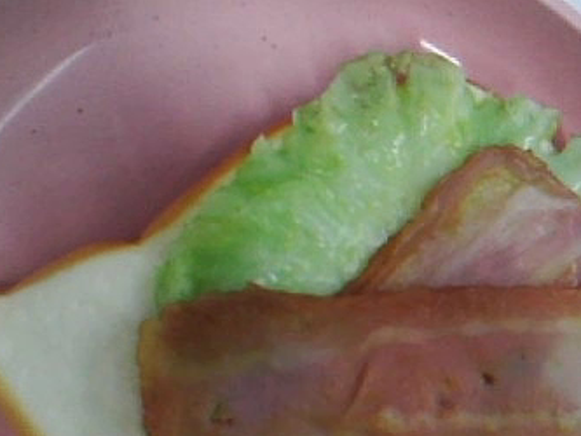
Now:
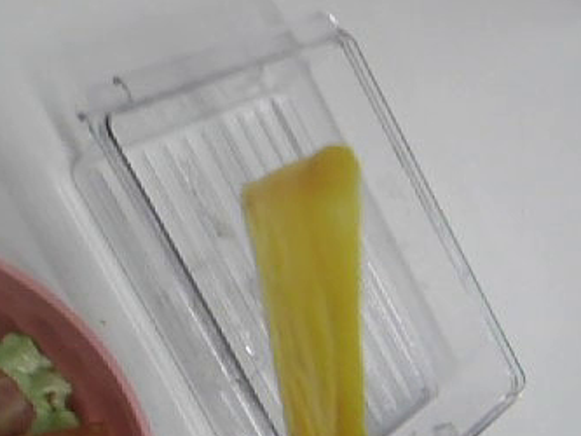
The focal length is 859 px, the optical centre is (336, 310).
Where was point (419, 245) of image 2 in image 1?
out of view
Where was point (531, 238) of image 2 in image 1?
out of view
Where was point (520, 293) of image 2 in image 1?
out of view
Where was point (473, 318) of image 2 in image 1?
out of view
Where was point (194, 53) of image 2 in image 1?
out of view
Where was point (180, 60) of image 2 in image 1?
out of view
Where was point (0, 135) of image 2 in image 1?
out of view
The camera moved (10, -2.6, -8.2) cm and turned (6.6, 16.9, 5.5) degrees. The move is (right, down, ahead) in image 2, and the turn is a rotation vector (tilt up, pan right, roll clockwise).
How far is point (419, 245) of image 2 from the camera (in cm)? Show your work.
In image 1: out of view, so can't triangulate
Estimated depth ≈ 40.7 cm
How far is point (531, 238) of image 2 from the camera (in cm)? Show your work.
In image 1: out of view, so can't triangulate
Estimated depth ≈ 49.9 cm
